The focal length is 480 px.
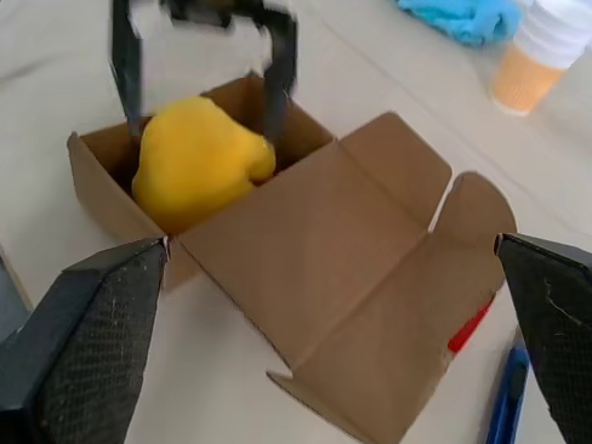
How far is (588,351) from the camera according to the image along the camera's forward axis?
0.069m

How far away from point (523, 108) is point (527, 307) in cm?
50.4

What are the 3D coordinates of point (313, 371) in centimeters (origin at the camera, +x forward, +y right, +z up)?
(23.6, 0.9, -7.3)

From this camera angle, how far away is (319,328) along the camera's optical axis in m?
0.248

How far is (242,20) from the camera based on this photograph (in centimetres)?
26.3

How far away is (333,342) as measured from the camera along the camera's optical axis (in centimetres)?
24.8

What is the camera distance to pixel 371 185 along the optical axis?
1.027 ft

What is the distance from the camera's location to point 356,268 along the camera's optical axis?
277 millimetres

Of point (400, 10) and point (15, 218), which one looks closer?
point (15, 218)

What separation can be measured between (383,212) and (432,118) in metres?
0.218

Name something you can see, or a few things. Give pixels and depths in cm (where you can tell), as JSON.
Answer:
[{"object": "red tape", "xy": [467, 329]}, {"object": "soft yellow ball", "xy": [194, 161], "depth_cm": 27.2}, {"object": "brown cardboard box", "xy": [335, 250], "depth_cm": 27.6}, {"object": "blue cutter", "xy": [499, 439], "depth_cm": 26.3}]

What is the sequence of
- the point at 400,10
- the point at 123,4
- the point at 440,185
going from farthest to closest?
the point at 400,10 > the point at 440,185 > the point at 123,4

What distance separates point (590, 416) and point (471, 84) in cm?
53.2

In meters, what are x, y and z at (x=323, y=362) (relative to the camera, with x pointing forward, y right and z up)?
(0.240, 0.014, -0.069)

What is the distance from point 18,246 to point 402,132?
249 mm

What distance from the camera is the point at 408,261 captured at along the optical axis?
29.8cm

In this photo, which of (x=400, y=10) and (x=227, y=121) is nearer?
(x=227, y=121)

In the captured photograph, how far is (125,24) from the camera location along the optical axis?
9.68 inches
